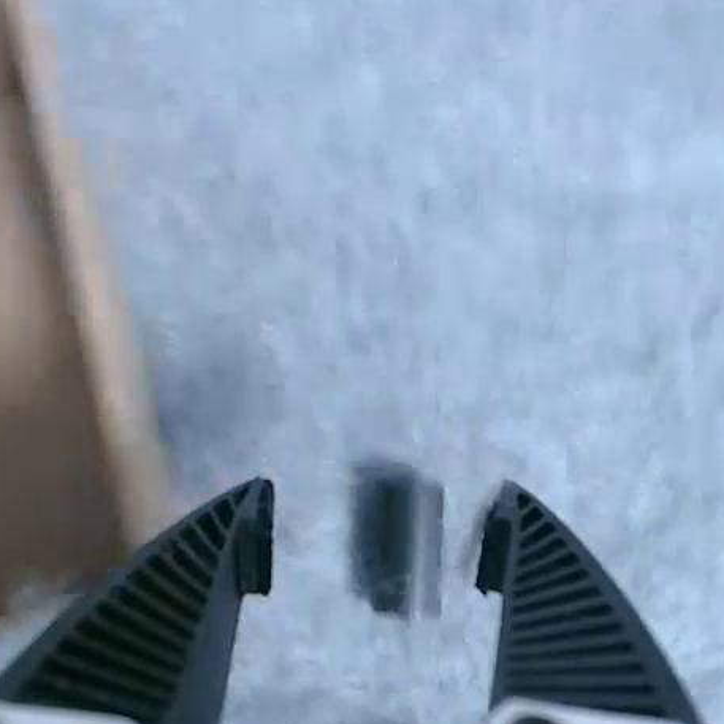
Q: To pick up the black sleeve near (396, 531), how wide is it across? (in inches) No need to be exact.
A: around 1 in
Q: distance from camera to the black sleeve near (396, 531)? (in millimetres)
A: around 191 mm
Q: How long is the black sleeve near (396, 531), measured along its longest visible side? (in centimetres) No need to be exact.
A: around 4 cm
